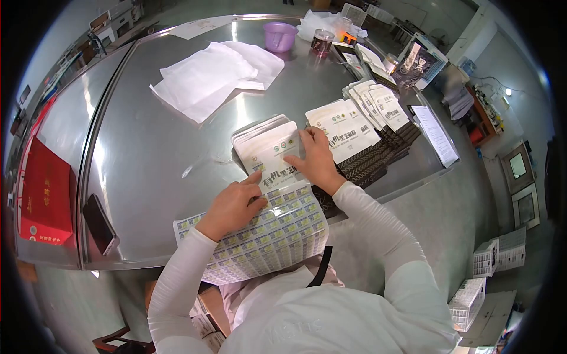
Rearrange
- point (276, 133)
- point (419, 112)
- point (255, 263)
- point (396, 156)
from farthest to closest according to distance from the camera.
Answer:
point (419, 112) > point (396, 156) > point (276, 133) > point (255, 263)

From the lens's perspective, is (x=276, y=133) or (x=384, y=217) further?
(x=276, y=133)

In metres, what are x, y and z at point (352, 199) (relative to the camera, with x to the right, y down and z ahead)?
(0.126, 0.032, 0.315)

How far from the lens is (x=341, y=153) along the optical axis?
43.4 cm

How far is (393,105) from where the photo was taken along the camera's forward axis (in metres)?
0.53

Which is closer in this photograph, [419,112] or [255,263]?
[255,263]

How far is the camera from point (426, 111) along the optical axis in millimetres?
652

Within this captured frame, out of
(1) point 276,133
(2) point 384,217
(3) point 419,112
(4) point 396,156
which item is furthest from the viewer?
(3) point 419,112

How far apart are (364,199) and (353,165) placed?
0.430 feet

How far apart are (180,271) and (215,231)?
0.09 metres

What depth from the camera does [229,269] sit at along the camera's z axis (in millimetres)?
323

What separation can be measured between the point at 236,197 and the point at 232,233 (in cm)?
7.5

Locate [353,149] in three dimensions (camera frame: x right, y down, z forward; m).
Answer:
(0.183, -0.085, 0.444)

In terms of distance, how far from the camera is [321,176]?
33.6 cm

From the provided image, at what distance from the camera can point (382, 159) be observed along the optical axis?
44.5 cm

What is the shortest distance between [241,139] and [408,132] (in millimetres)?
524

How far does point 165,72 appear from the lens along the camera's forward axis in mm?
483

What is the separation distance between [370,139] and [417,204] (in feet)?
4.04

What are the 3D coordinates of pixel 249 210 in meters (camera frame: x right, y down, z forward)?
(-0.056, 0.048, 0.302)

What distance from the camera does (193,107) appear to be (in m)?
0.43

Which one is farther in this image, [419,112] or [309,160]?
[419,112]

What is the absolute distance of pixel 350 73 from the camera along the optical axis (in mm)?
616

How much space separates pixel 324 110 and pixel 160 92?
526mm
